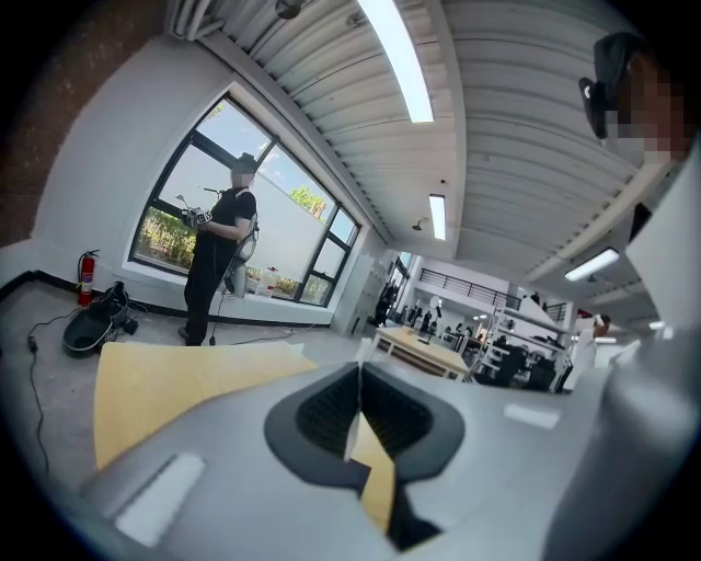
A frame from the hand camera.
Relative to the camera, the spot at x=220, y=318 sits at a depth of 1.75 metres.
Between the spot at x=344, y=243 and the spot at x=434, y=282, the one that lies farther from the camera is the spot at x=434, y=282.
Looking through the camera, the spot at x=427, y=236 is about 3.73 metres away.
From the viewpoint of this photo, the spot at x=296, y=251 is 2.80 metres away.
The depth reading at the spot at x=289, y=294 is 2.96 metres.
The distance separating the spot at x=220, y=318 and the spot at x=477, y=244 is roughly 4.65 metres.
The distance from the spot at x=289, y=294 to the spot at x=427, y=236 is 3.35 metres.
